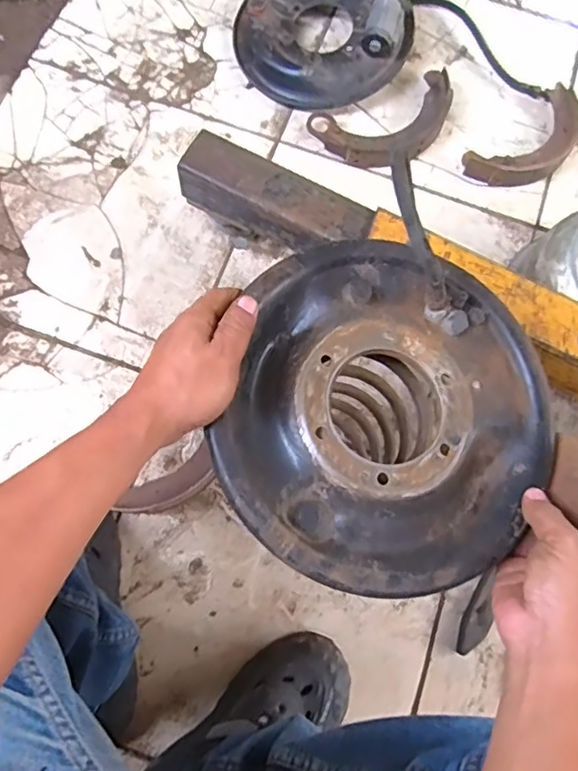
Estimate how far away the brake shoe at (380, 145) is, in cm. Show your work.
Opposite edges: (307, 131), (449, 80)
Physical span across the line of sight: about 22.4 cm
Span in the image = sqrt((449 - 307)^2 + (131 - 80)^2) = 151 px
Focal length: about 580 px
Distance = focal length * physical span / span in the image = 580 * 22.4 / 151 = 86.0 cm
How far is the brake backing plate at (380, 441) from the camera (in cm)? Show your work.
Opposite edges: (380, 241), (380, 598)
Physical span across the line of sight: about 27.1 cm
Span in the image = 598 - 241 = 357 px
Distance = focal length * physical span / span in the image = 580 * 27.1 / 357 = 44.0 cm
